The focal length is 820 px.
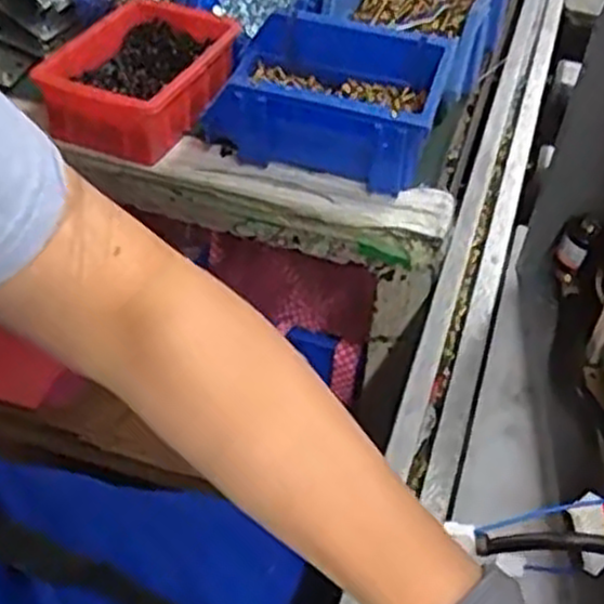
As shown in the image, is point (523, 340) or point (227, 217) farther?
point (227, 217)

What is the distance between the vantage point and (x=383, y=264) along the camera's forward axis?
0.559 meters

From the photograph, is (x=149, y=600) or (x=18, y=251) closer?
(x=18, y=251)

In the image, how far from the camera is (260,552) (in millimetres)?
535

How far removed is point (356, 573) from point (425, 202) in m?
0.305

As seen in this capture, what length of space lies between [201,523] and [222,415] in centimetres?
22.4

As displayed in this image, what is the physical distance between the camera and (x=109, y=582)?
1.524ft

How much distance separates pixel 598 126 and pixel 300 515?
0.284 metres

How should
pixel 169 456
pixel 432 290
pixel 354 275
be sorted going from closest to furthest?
pixel 432 290 < pixel 354 275 < pixel 169 456

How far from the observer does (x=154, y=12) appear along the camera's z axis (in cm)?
64.6

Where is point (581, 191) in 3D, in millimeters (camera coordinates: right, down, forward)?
(171, -68, 495)

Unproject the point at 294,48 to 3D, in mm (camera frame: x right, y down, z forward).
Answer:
(-5, -190, 608)

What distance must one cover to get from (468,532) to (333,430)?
70 millimetres

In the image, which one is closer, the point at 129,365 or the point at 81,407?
the point at 129,365

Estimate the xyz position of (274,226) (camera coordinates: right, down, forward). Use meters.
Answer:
(-0.019, -0.053, 0.572)

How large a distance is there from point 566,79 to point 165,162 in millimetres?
420

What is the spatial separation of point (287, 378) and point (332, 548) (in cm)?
7.3

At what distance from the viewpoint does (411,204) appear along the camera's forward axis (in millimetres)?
560

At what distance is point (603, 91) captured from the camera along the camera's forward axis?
445mm

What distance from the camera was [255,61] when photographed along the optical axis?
2.033ft

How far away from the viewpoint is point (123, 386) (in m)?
0.371

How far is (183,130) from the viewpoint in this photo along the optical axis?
59.6 centimetres

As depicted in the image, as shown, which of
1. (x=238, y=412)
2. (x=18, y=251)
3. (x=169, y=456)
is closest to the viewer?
(x=18, y=251)
